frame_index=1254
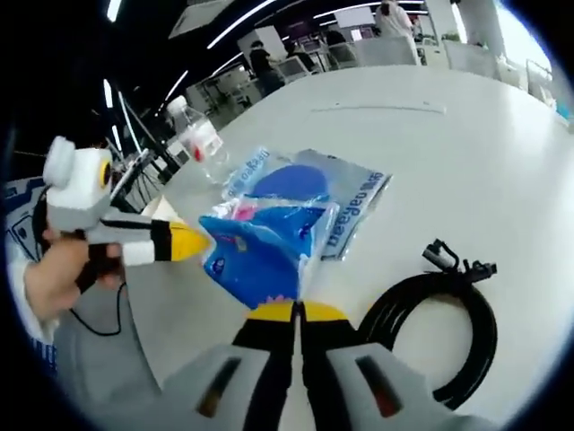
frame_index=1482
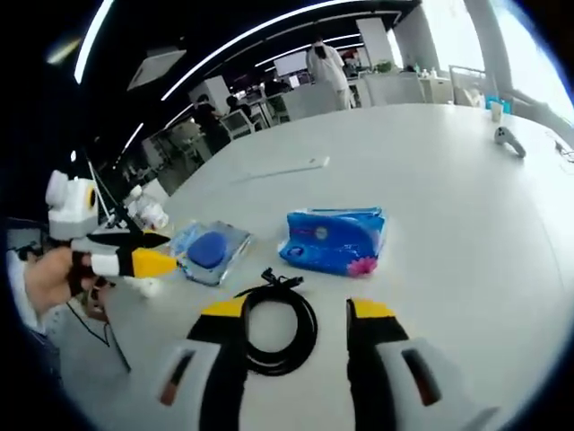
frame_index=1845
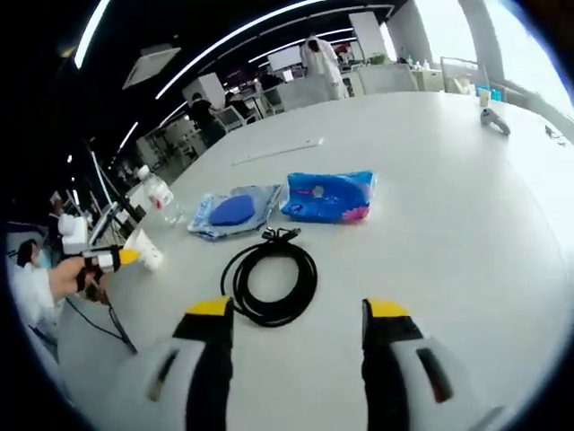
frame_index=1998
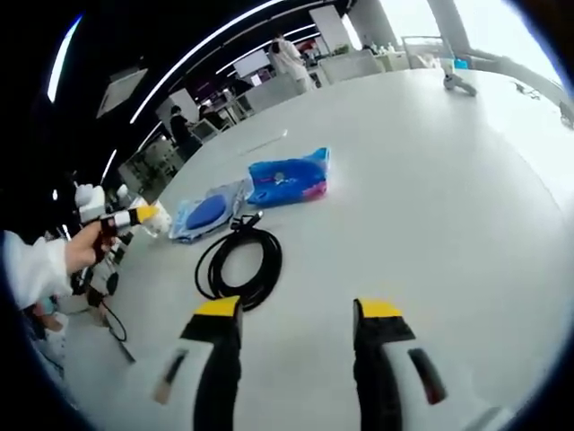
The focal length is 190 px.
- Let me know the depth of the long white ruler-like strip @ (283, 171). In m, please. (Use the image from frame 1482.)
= 0.475
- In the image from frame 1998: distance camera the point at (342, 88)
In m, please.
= 0.634
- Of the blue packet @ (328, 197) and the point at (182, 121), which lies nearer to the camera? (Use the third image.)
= blue packet @ (328, 197)
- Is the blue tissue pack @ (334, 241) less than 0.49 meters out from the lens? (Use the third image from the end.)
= Yep
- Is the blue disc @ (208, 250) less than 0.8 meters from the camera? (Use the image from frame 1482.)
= Yep
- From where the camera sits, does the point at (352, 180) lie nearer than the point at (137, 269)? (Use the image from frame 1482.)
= Nope
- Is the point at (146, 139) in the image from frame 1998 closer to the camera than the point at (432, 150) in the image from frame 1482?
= Nope
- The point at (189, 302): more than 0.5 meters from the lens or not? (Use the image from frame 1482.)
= Nope
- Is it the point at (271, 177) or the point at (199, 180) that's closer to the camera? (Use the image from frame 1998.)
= point at (271, 177)
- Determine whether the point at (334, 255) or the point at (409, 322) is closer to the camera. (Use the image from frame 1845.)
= point at (409, 322)
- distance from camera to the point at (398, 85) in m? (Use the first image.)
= 0.349
